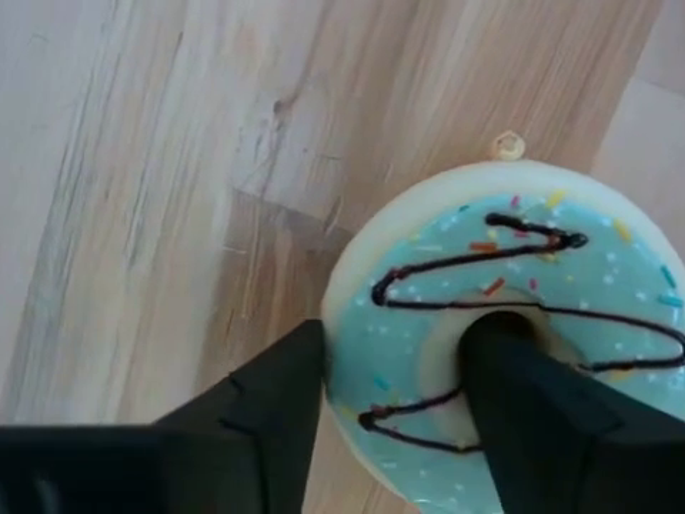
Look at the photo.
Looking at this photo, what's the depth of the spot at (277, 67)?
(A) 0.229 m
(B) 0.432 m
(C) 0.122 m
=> C
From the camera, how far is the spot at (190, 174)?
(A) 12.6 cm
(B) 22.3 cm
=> A
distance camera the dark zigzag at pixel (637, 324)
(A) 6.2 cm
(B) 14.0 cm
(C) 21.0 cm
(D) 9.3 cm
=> D
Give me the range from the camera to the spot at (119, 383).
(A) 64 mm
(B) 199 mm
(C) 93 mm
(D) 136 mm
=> D
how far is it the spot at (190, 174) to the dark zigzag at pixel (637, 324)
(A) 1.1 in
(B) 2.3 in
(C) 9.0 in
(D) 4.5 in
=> D
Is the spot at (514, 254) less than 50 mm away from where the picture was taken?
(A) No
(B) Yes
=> A
